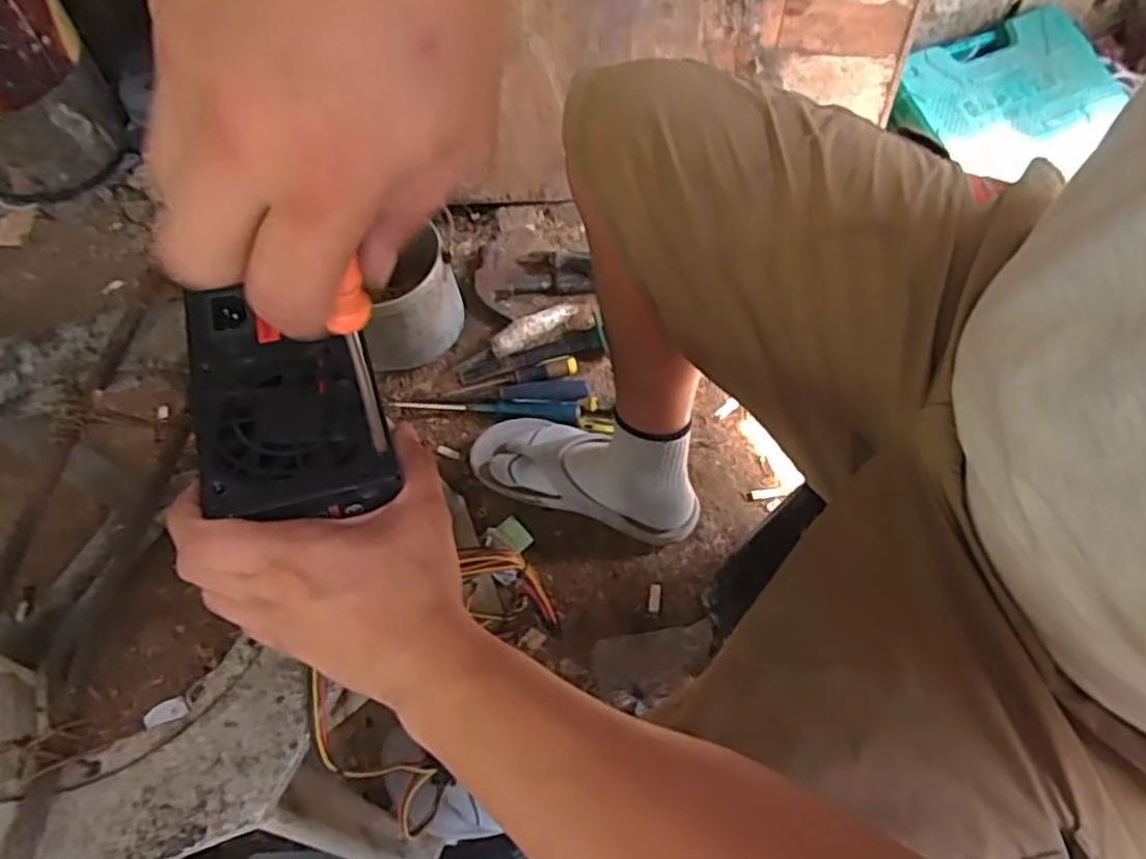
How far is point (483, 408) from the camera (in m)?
0.900
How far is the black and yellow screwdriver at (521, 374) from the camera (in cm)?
92.1
